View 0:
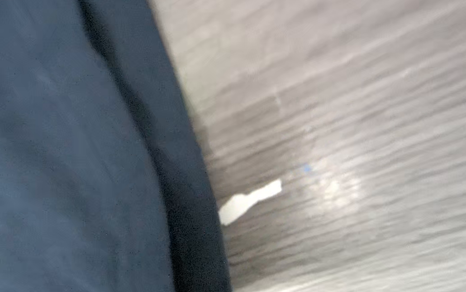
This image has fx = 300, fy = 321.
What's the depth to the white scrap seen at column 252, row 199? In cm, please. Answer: 10.1 cm.
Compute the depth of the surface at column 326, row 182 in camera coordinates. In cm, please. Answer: 9.9 cm.
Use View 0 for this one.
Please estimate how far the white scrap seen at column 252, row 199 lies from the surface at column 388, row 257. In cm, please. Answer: 4.7 cm.
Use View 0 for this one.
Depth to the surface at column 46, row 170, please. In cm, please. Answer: 8.7 cm.
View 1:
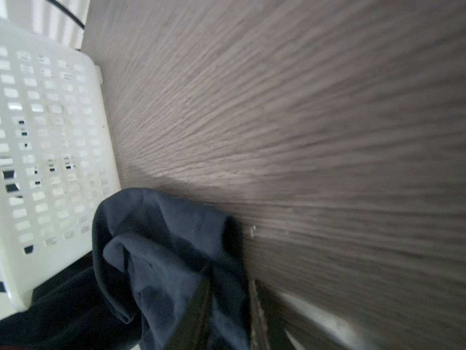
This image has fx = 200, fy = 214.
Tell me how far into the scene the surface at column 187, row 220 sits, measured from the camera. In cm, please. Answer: 10.6 cm.
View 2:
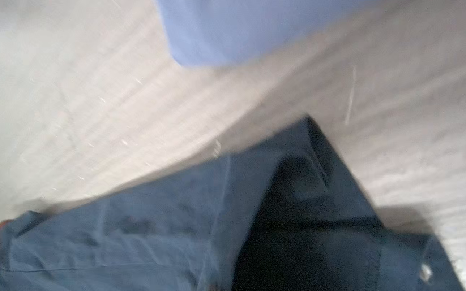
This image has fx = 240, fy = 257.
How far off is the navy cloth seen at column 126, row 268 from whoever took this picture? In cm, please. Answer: 22.7 cm.
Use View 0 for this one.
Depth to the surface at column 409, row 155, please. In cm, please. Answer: 9.6 cm.
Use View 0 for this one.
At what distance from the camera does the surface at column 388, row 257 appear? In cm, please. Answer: 10.4 cm.
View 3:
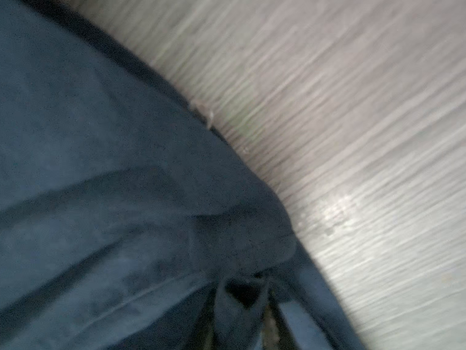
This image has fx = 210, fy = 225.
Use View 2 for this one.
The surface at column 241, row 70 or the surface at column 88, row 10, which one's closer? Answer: The surface at column 241, row 70.
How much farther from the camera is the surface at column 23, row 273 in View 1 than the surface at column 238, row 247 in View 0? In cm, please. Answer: 4.9 cm.
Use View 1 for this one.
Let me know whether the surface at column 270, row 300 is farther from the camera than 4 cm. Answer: Yep.
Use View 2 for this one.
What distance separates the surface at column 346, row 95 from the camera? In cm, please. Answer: 13.4 cm.
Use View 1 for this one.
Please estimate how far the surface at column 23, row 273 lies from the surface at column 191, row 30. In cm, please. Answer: 21.2 cm.
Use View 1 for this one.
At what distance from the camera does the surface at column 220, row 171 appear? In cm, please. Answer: 9.8 cm.
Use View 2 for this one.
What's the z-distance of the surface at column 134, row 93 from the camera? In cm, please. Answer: 22.0 cm.
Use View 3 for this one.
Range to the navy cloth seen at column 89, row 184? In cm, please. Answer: 8.4 cm.
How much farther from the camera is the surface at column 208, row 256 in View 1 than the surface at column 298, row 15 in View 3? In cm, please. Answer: 3.0 cm.
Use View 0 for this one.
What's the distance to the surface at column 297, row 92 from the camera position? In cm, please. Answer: 9.3 cm.
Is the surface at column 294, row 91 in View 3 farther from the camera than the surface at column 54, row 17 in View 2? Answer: Nope.
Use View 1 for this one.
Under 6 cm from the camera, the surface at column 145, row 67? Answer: Nope.
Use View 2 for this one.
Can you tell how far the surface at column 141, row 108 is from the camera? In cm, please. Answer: 21.8 cm.
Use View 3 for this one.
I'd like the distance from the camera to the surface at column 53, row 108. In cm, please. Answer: 7.6 cm.
